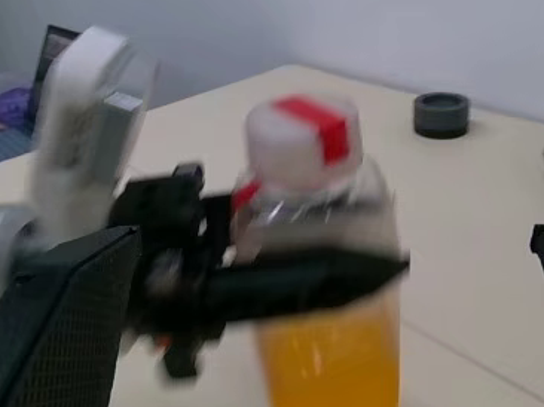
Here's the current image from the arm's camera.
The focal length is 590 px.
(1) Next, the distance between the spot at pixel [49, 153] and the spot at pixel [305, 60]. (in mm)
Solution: 726
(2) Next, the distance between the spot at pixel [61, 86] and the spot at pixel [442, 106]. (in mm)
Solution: 545
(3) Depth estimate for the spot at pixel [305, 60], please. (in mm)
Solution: 866
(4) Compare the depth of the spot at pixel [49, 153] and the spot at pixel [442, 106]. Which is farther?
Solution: spot at pixel [442, 106]
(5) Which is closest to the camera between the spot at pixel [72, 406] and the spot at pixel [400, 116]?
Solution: spot at pixel [72, 406]
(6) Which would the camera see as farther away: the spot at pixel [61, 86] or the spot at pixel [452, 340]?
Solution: spot at pixel [452, 340]
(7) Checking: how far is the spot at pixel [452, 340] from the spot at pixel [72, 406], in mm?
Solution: 331
